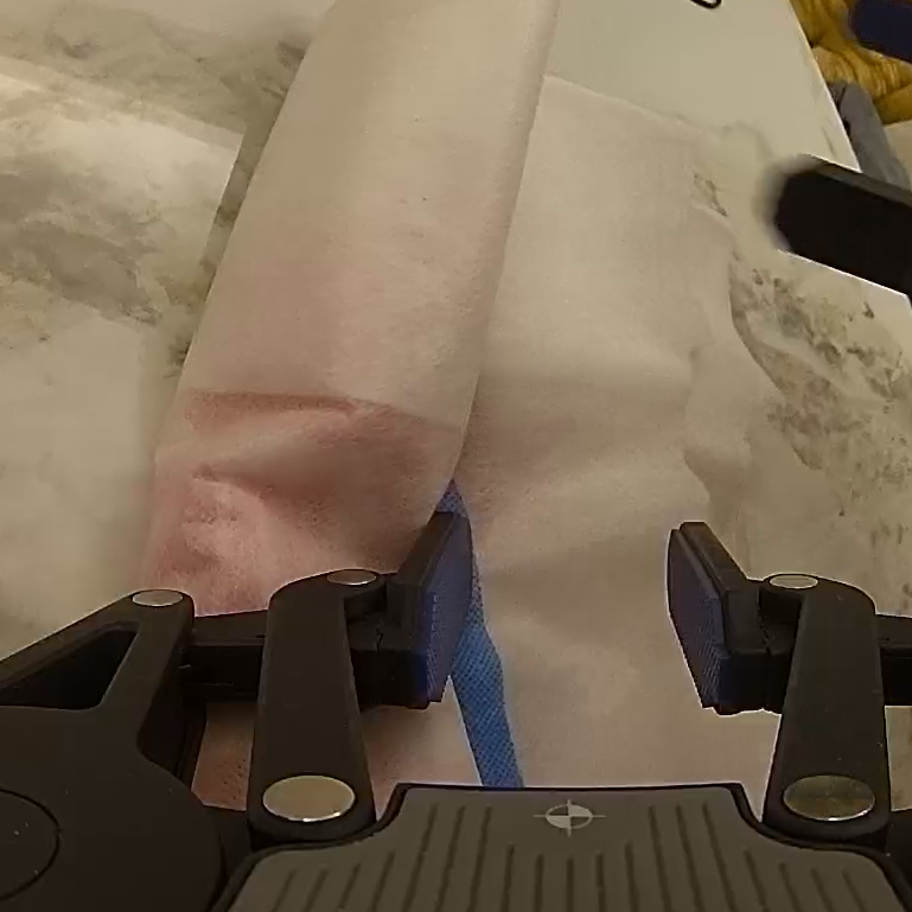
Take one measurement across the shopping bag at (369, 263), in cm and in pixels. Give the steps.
Real size ≈ 5.1 cm
Edges: (228, 239), (498, 286)
Size in pixels = √((498 − 228)² + (286 − 239)²) = 274 px
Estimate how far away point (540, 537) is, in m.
0.180
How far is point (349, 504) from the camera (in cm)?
14.0
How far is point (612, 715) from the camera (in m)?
0.174
